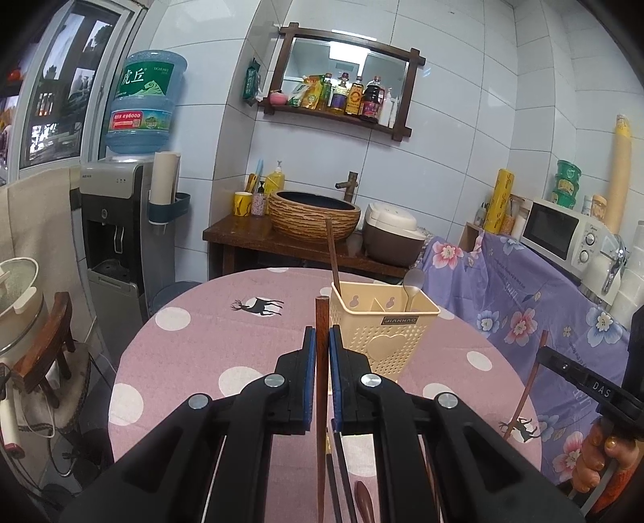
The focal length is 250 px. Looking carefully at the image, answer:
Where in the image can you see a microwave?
(564,237)

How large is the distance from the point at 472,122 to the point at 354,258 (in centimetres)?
110.4

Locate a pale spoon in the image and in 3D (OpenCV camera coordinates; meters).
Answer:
(412, 285), at (0.130, 0.023, 0.344)

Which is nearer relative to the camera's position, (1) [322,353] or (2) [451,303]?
(1) [322,353]

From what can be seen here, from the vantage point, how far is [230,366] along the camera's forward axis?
1.094 feet

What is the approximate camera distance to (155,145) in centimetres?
63.1

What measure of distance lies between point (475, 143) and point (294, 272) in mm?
1270

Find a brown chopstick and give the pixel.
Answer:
(320, 386)

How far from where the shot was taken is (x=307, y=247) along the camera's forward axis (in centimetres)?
87.0

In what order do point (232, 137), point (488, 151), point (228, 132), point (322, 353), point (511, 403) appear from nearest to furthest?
point (322, 353) → point (511, 403) → point (228, 132) → point (232, 137) → point (488, 151)

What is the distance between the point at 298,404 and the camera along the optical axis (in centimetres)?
7.1

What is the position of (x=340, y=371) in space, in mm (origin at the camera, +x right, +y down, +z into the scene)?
(6, 37, 86)

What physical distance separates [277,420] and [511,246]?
1.202 m

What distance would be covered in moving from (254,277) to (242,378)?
12.26 inches

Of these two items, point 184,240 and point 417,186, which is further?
point 417,186

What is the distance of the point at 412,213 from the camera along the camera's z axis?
127.0 cm

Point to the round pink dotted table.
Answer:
[226,334]

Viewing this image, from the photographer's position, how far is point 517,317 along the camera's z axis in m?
0.735

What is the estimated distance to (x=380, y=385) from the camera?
7.5 cm

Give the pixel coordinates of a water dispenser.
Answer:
(117,225)

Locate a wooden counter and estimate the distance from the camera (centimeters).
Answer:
(257, 237), 86.3 centimeters

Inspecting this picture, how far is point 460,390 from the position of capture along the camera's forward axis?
364 millimetres

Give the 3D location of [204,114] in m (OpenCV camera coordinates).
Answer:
(-0.439, -0.580, 0.705)
